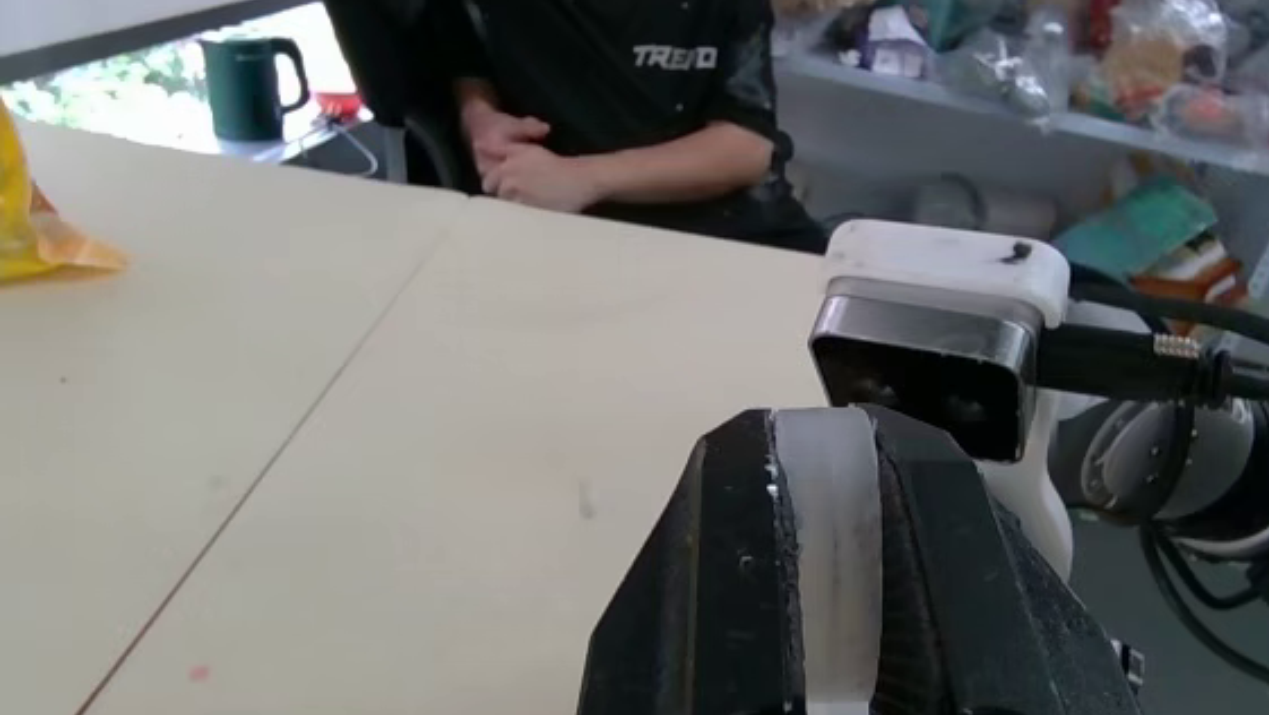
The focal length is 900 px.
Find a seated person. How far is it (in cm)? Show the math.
Pixel: (600, 39)
Edge pixels: (439, 94), (773, 15)
Size in pixels = √((773 - 439)² + (94 - 15)²) = 343 px
Real size ≈ 40.6 cm
Depth = focal length · real size / size in pixels = 900 · 40.6 / 343 = 106.5 cm
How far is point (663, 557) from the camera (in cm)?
7.3
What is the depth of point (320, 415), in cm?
44.6
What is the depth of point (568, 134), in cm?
102.7
